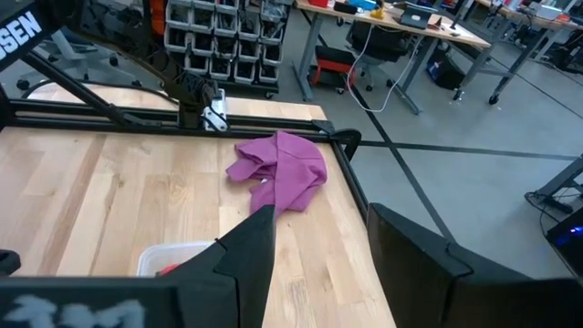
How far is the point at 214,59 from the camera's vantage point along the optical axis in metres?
2.274

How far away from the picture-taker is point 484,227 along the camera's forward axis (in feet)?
6.526

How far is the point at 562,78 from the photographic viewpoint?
5.037 metres

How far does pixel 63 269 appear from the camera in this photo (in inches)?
16.89

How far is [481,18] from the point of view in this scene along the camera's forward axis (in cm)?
351.6

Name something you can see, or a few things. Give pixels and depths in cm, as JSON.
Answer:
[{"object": "crumpled purple cloth", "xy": [283, 169], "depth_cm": 64.7}]

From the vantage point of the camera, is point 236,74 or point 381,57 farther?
point 381,57

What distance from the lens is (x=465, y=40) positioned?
100.89 inches

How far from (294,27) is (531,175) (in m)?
3.217

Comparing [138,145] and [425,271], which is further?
[138,145]

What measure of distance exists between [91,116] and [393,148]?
2.190 m

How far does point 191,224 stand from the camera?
534 mm

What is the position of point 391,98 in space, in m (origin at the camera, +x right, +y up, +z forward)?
(1.065, 0.693, 3.125)

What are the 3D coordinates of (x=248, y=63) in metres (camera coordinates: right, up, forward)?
(-0.343, 0.805, 2.354)

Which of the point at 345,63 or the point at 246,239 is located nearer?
the point at 246,239

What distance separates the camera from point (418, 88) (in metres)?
3.510

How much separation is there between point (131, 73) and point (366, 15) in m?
1.894

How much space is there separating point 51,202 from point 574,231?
2729mm
